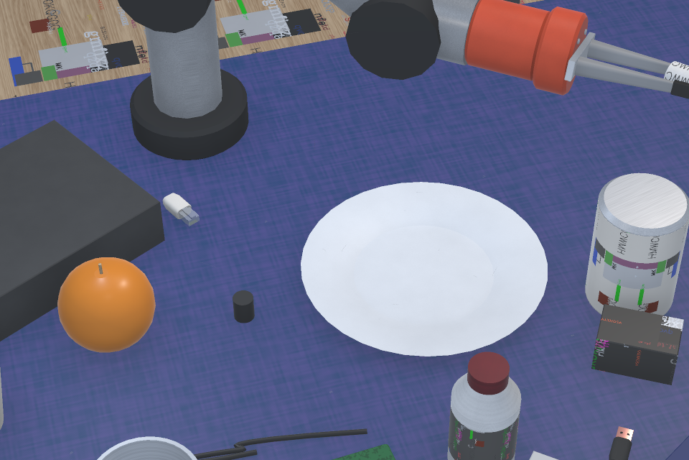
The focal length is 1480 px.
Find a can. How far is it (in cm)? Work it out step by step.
Pixel: (637, 244)
Opposite edges: (629, 308), (648, 174)
Size in the image = √((648 − 629)² + (308 − 174)²) = 135 px
True size ≈ 11.1 cm
Depth = focal length × true size / size in the image = 1480 × 11.1 / 135 = 121.7 cm
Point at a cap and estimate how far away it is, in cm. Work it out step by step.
Pixel: (243, 306)
Opposite edges: (242, 290), (245, 322)
Size in the image = √((245 − 242)² + (322 − 290)²) = 32 px
True size ≈ 2.7 cm
Depth = focal length × true size / size in the image = 1480 × 2.7 / 32 = 124.9 cm
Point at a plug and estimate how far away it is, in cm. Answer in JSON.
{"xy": [180, 208], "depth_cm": 133.0}
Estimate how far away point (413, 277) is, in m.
1.275
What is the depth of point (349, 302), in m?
1.247
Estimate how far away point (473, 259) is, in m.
1.291
